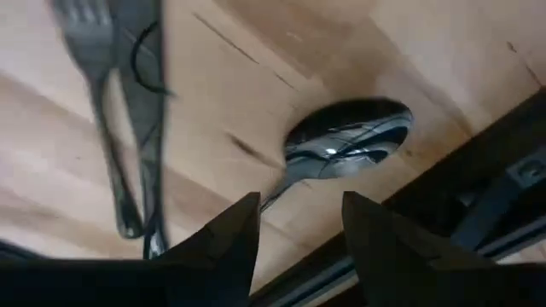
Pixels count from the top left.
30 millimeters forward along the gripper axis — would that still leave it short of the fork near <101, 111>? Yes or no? yes
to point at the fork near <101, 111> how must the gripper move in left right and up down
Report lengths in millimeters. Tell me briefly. Shift 102 millimeters to the left and 27 millimeters up.
